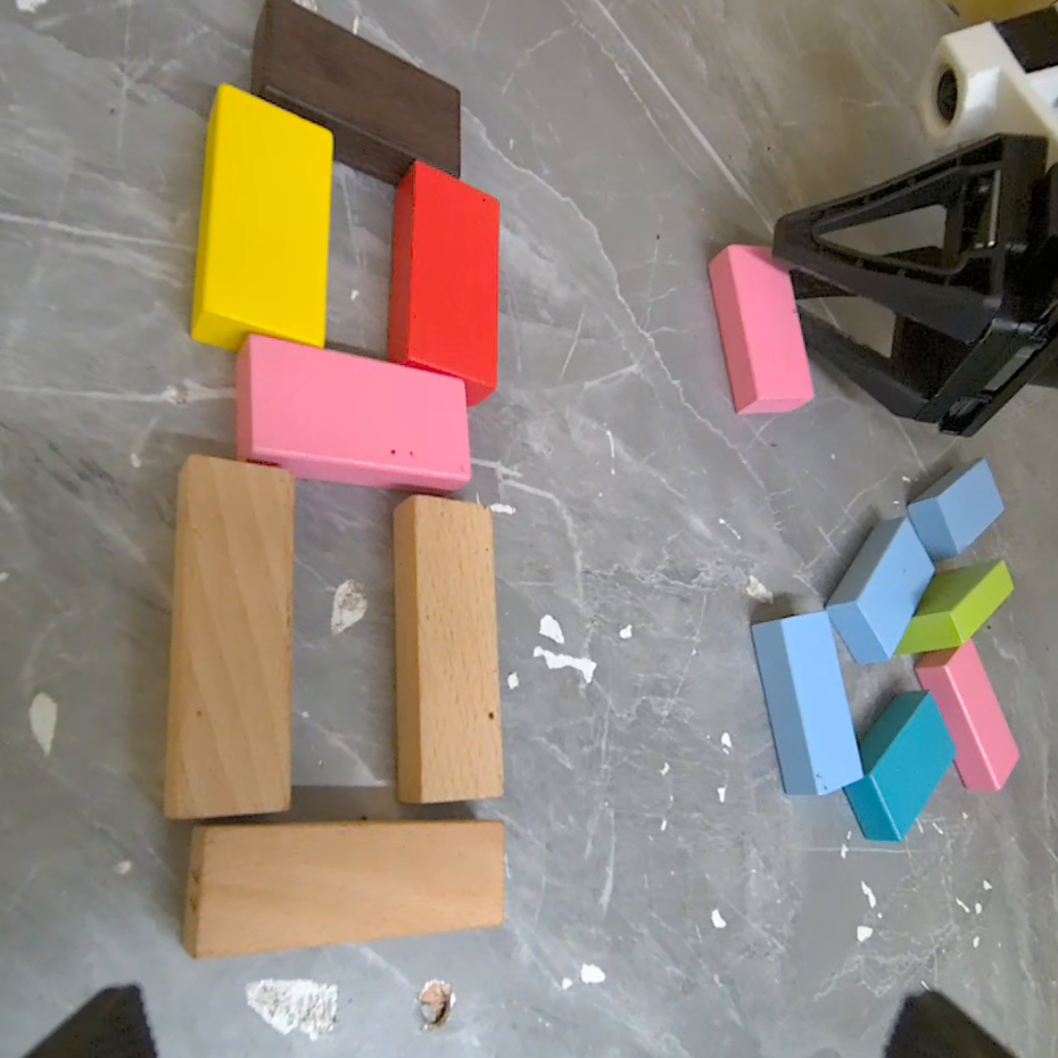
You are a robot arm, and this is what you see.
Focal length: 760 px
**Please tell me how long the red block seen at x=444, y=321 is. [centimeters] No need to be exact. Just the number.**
6

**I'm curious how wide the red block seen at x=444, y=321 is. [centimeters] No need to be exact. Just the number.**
3

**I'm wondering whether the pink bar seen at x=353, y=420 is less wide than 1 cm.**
No.

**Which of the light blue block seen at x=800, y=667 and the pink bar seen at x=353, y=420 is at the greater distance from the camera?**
light blue block

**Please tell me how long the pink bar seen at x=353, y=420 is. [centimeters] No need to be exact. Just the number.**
6

